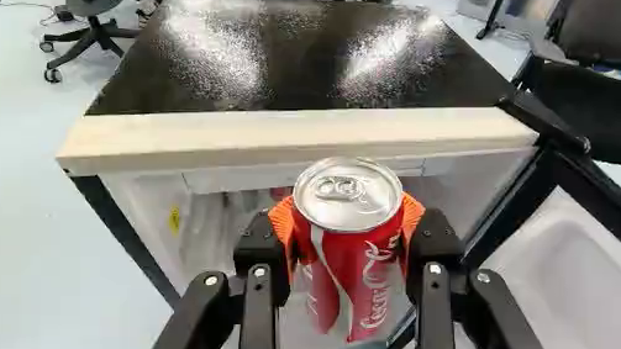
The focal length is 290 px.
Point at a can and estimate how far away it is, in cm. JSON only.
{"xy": [346, 197], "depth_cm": 14.3}
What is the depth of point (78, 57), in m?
1.735
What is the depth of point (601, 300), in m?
0.262
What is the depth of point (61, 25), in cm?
200.8
